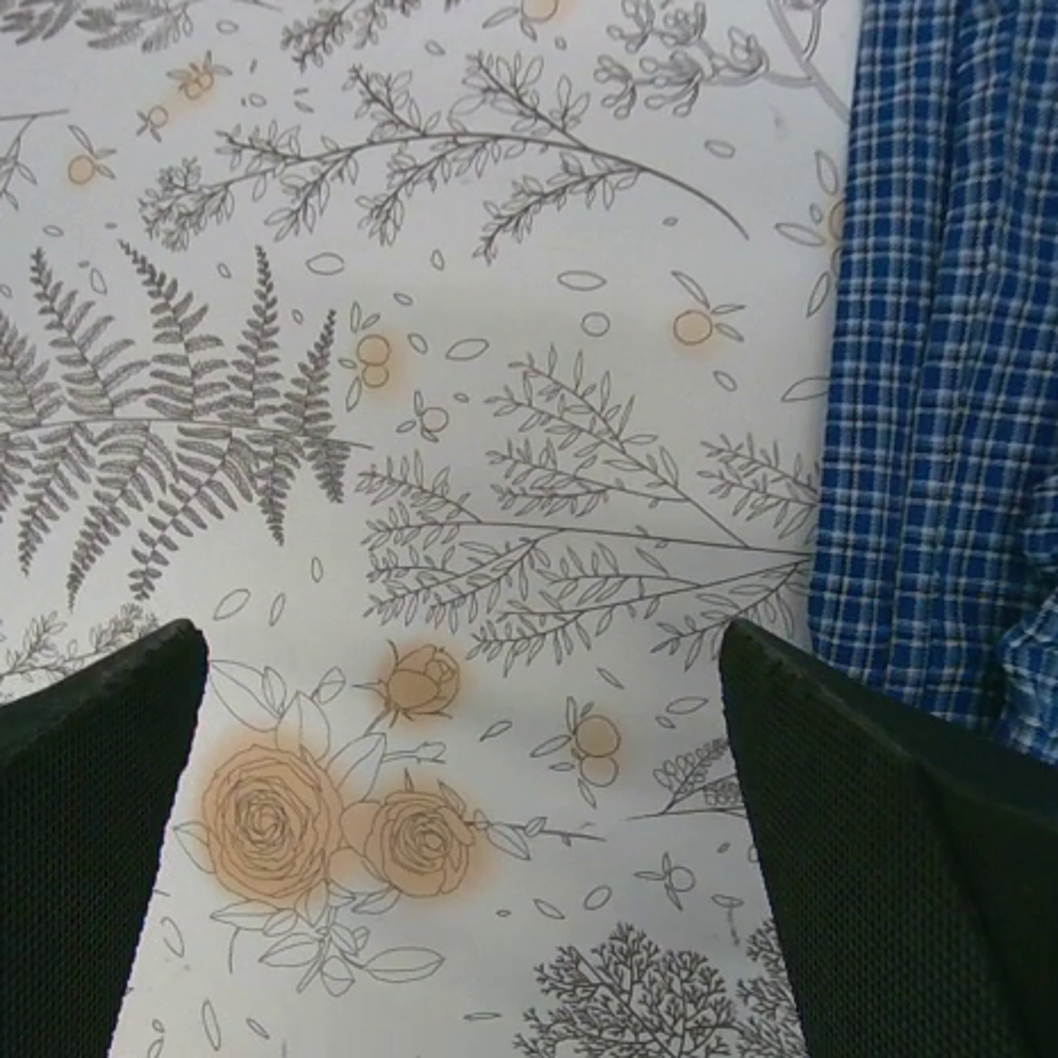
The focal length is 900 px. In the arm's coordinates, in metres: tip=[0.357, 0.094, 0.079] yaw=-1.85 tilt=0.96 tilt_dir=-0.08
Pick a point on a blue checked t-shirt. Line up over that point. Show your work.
Blue checked t-shirt: at (1004, 581)
Going straight down, the gripper lands at: (538, 621)
Offset right in the image ≈ 0.096 m
Offset up in the image ≈ 0.009 m
Image right, in the arm's axes = (cos(yaw), sin(yaw)) = (cos(-1.85), sin(-1.85)) = (-0.276, -0.961)
Image up, in the arm's axes = (-sin(yaw), cos(yaw)) = (0.961, -0.276)
Move = offset right × image right + offset up × image up = 0.096 × (-0.276, -0.961) + 0.009 × (0.961, -0.276) = (-0.018, -0.095) m
Target = tip + move = (0.357, 0.094) + (-0.018, -0.095) = (0.339, -0.001) m
Distance to move = √((-0.018)² + (-0.095)²) = 0.097 m
Lined up to begin with (within 0.02 m)? 0.097 ≥ 0.02, so no
